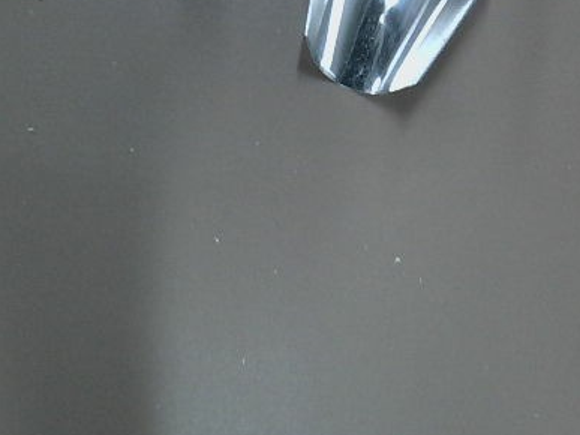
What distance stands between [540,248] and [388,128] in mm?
112

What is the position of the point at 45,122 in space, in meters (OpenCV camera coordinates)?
(-0.135, -0.053, 0.382)

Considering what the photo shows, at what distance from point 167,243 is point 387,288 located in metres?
0.128

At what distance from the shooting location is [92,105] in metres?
0.384

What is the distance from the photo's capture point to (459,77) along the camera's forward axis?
1.301 ft

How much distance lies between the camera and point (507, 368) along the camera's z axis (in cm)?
40.2

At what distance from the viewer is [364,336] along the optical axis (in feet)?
1.300

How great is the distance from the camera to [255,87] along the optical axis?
1.278ft

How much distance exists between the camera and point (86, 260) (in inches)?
15.16

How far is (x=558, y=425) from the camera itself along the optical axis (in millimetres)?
405

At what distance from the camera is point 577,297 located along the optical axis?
0.404m

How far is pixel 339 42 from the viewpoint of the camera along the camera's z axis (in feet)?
1.245

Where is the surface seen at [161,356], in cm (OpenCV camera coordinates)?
(-7.2, 7.8, 38.9)

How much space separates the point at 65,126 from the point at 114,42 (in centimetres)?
5.4

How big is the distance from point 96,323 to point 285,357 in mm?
107

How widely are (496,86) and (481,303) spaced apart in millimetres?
125

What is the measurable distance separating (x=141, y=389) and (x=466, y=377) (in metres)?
0.186

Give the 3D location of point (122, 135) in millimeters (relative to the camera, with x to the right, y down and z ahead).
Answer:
(-93, -45, 385)
